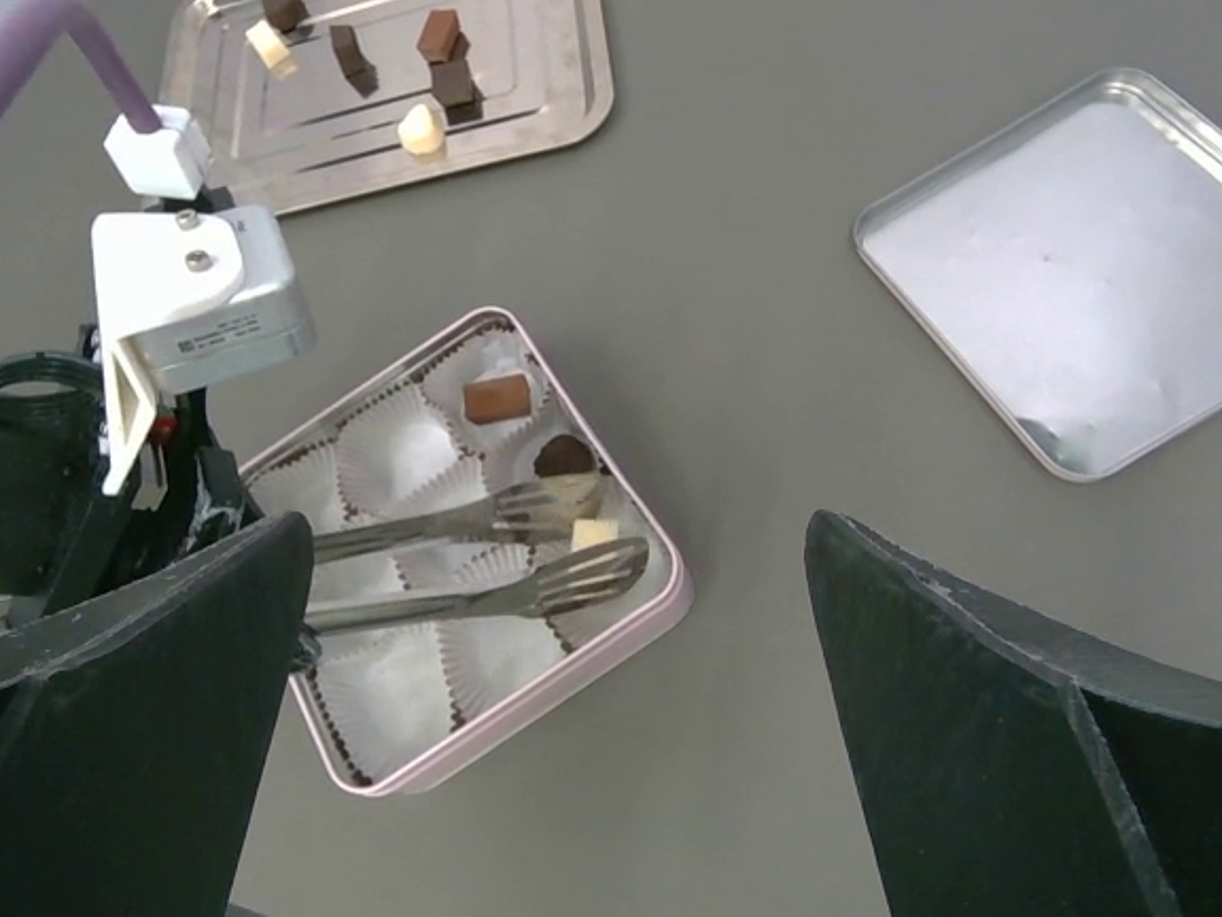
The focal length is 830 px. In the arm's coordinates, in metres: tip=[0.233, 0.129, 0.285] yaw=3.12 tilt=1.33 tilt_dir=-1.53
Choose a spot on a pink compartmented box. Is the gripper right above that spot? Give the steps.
Pink compartmented box: pixel (533, 695)
Where the gripper would land: (700, 706)
Offset right in the picture ≈ -0.069 m
Offset up in the picture ≈ 0.002 m
Picture right, in the arm's axes = (cos(yaw), sin(yaw)) = (cos(3.12), sin(3.12)) = (-1.000, 0.022)
Picture up, in the arm's axes = (-sin(yaw), cos(yaw)) = (-0.022, -1.000)
Move = offset right × picture right + offset up × picture up = -0.069 × (-1.000, 0.022) + 0.002 × (-0.022, -1.000) = (0.069, -0.004) m
Goal = tip + move = (0.233, 0.129) + (0.069, -0.004) = (0.302, 0.125) m
Distance to move = √(0.069² + (-0.004)²) = 0.069 m
Lined up (within 0.02 m)? 0.069 ≥ 0.02, so no
